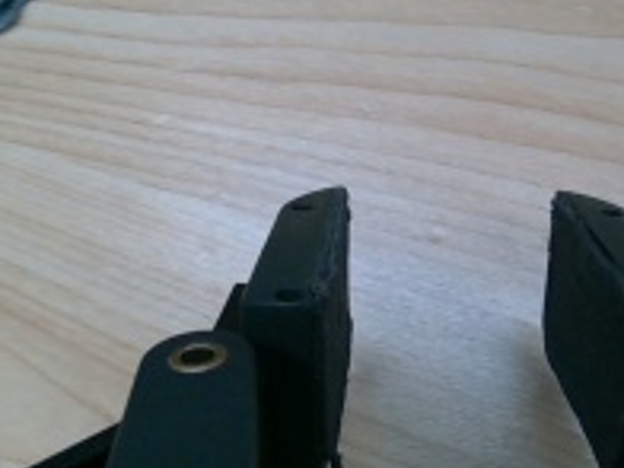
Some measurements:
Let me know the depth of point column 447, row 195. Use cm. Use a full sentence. Point column 447, row 195 appears at a camera distance of 13.1 cm.
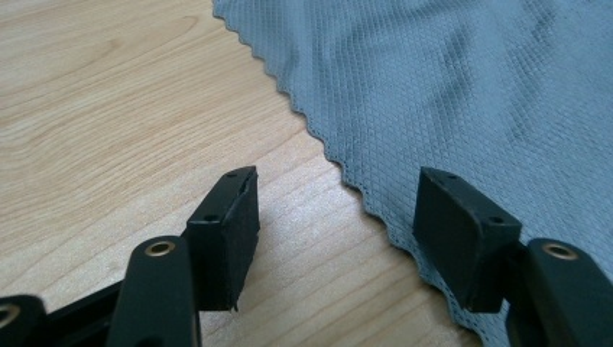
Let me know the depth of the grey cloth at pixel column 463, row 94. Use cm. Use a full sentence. The grey cloth at pixel column 463, row 94 appears at a camera distance of 13.9 cm.
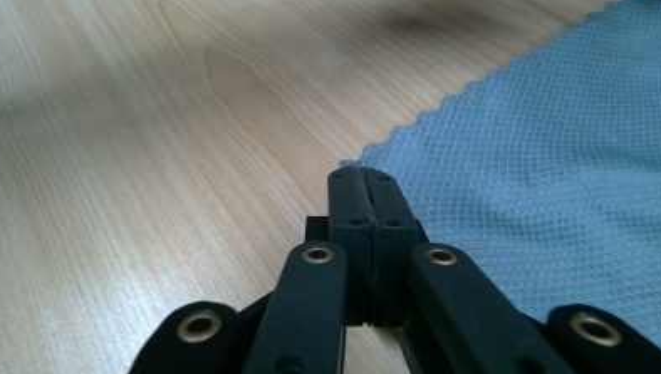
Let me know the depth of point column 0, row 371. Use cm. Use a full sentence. Point column 0, row 371 appears at a camera distance of 11.1 cm.
